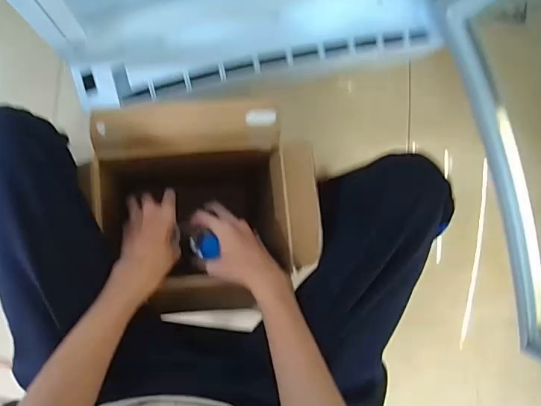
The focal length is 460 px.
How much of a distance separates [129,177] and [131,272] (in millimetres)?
375

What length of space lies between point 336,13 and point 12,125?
48.1 cm

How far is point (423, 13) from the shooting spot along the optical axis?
68.7 cm

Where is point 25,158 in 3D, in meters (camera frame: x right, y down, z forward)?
(-0.256, -0.053, 0.435)

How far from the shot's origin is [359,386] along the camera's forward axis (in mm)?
532

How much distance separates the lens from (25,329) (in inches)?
17.03

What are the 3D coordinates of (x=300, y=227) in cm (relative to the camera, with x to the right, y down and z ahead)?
(3.9, 3.0, 57.8)

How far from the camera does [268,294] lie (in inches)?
20.54

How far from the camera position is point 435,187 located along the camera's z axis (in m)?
0.537

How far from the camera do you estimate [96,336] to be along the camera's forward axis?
1.380ft

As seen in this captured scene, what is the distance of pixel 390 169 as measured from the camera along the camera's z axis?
553 millimetres

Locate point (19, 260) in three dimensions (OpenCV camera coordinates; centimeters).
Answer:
(-25.6, 5.6, 41.6)

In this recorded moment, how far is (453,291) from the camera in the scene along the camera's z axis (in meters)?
1.033

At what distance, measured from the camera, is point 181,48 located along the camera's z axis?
24.10 inches
